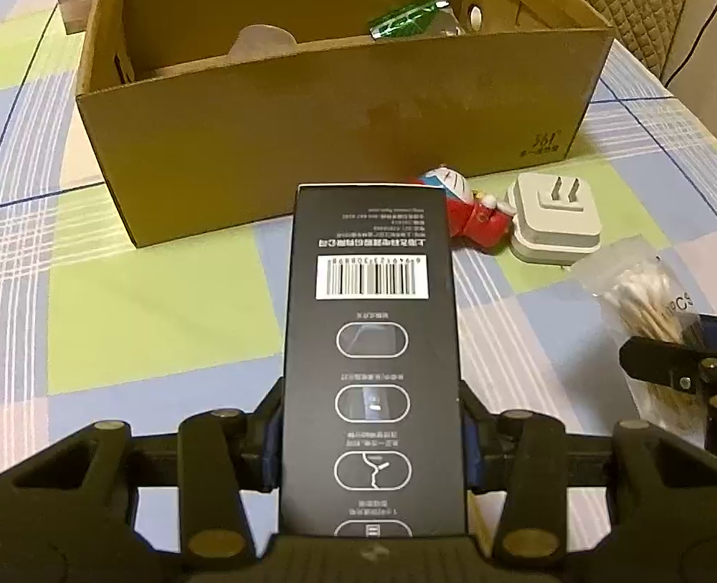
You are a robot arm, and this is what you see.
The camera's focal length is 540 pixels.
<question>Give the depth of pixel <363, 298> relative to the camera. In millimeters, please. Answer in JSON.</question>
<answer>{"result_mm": 130}</answer>
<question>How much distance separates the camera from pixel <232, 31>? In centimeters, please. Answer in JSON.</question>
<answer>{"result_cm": 43.3}</answer>
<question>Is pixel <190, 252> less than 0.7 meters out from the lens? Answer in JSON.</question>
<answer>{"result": true}</answer>
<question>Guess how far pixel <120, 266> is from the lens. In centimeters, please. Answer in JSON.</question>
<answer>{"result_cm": 32.7}</answer>
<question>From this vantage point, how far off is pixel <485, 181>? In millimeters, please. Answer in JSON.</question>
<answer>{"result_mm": 385}</answer>
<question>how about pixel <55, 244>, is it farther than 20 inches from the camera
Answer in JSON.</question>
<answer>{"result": false}</answer>
